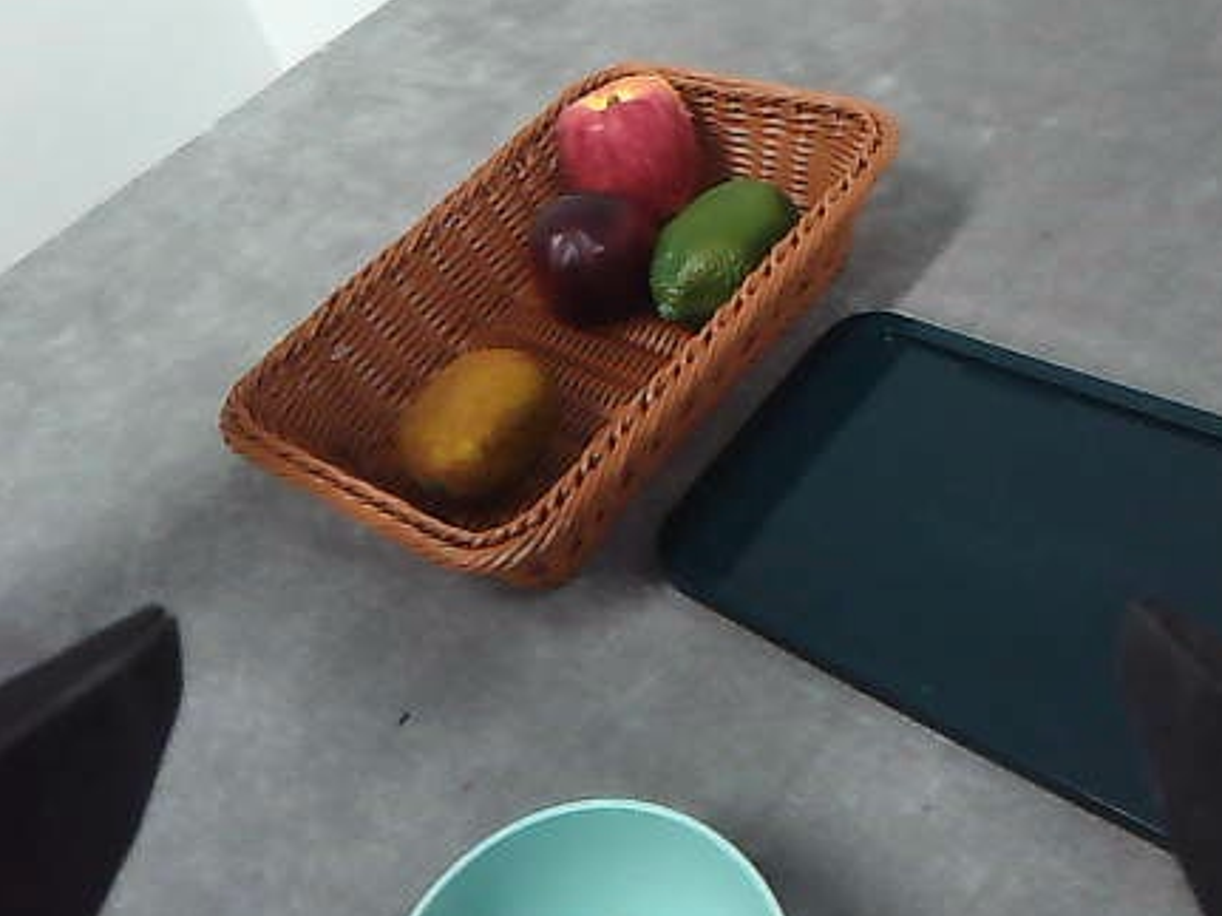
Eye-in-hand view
**Which would leave less of the scene visible when the robot holds it up to its camera, the red fruit near x=591, y=239 or the brown woven wicker basket near x=446, y=290?**
the brown woven wicker basket

**If the brown woven wicker basket near x=446, y=290 rested centered on top of the red fruit near x=591, y=239, would it hide the red fruit near x=591, y=239 from a camera looking straight down?**
yes

